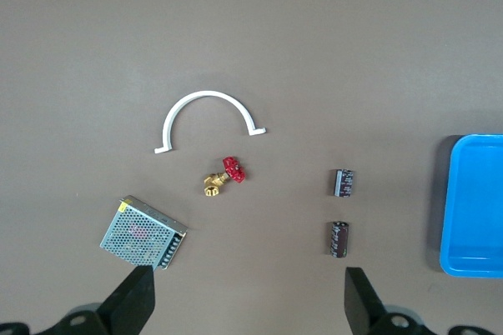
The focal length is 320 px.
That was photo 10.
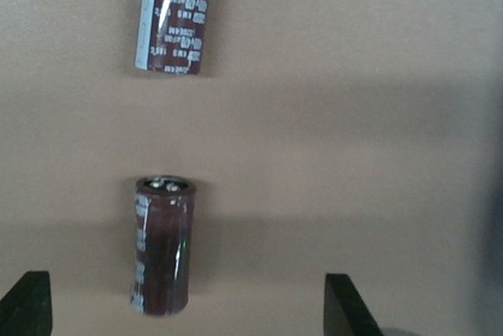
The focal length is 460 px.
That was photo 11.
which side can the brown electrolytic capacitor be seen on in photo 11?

left

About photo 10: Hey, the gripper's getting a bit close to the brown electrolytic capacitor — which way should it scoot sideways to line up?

right

